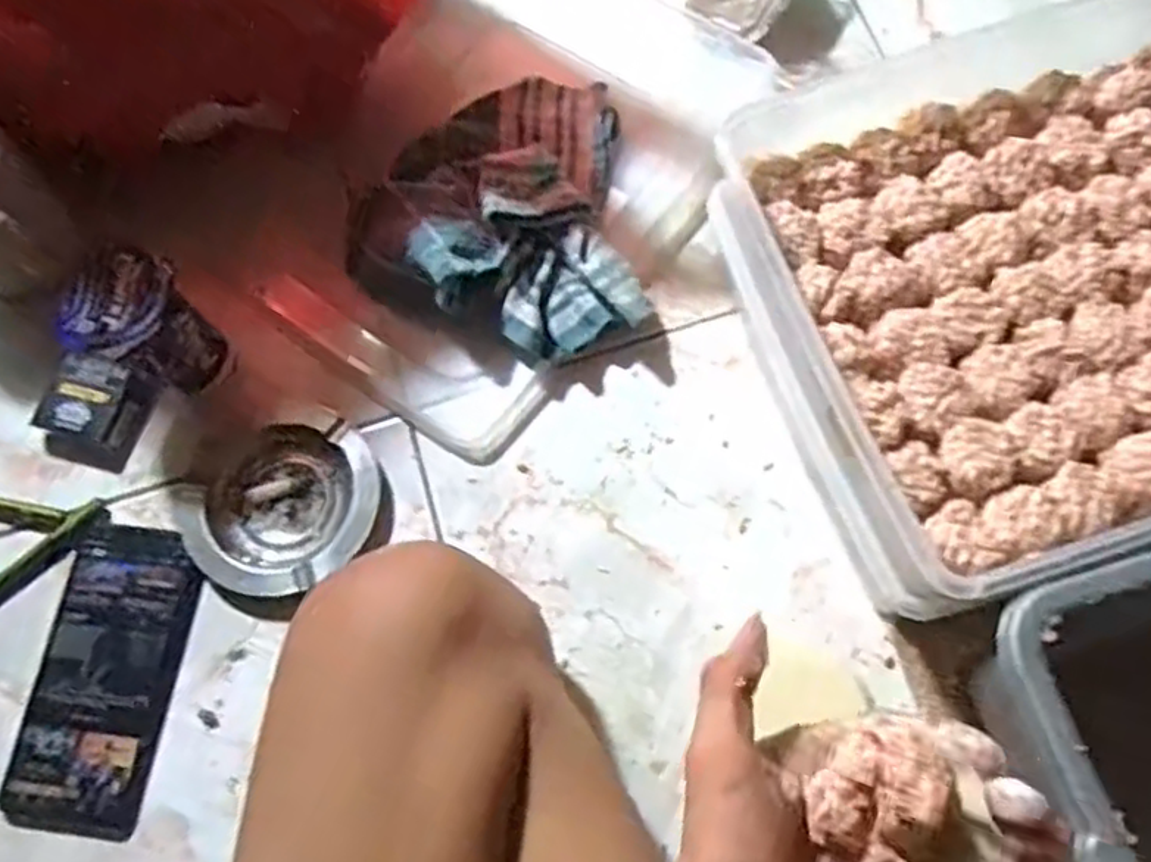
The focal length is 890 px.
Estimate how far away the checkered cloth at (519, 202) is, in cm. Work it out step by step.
Opposite edges: (347, 262), (629, 264)
Real span ≈ 18.5 cm
Span in pixels = sqrt((629 - 347)^2 + (264 - 262)^2) = 282 px
Depth = focal length * real span / span in pixels = 890 * 18.5 / 282 = 58.4 cm
